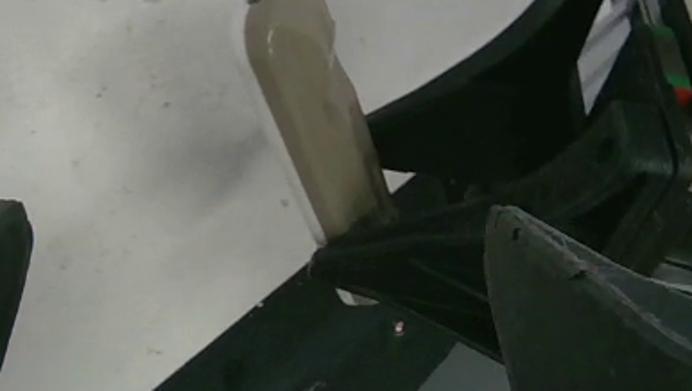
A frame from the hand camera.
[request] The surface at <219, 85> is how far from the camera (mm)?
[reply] Approx. 353 mm
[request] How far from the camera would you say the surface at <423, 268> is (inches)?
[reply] Approx. 10.1 in
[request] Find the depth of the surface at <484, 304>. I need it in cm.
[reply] Approx. 26.2 cm
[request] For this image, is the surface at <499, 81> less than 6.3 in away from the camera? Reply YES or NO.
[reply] NO
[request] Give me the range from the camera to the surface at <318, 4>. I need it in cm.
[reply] Approx. 23.6 cm
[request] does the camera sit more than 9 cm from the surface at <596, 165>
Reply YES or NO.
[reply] YES
